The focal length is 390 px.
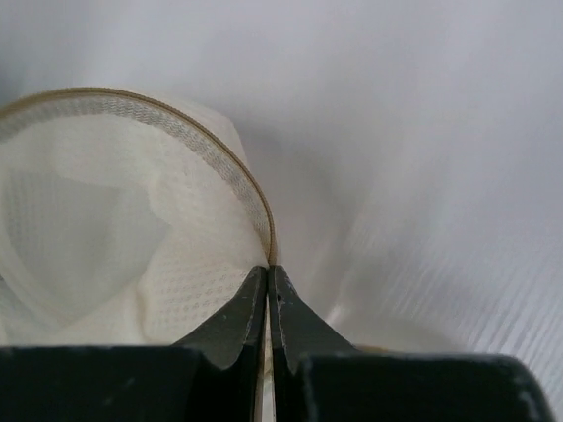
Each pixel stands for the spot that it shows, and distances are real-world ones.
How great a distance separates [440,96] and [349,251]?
3.67 inches

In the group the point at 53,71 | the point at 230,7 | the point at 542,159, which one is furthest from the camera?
the point at 53,71

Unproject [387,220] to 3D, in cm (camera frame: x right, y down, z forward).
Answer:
(5.6, 0.5, 20.6)

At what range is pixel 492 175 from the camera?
0.623 feet

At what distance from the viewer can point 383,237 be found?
205 mm

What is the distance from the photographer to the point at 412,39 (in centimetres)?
20.8

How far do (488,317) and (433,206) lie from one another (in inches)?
2.36

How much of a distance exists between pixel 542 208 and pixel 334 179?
4.01 inches

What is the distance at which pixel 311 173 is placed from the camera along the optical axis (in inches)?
8.75

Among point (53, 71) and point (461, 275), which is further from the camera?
point (53, 71)

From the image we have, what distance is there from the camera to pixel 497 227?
18.7cm

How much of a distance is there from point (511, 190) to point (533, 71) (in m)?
0.058

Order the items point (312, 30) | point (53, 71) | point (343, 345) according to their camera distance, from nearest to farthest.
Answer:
point (343, 345) → point (312, 30) → point (53, 71)

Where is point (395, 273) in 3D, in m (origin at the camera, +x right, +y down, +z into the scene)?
(0.060, 0.033, 0.202)

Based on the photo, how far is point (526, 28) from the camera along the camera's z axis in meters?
0.190

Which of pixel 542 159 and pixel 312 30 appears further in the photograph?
pixel 312 30

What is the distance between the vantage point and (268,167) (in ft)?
0.761

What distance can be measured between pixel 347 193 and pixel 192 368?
0.617ft

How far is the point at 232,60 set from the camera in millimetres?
246

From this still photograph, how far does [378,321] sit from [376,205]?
2.43 inches

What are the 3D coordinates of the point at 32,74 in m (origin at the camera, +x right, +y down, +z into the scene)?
(-0.201, -0.111, 0.310)

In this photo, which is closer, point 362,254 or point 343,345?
point 343,345

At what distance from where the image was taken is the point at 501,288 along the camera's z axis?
0.605 ft
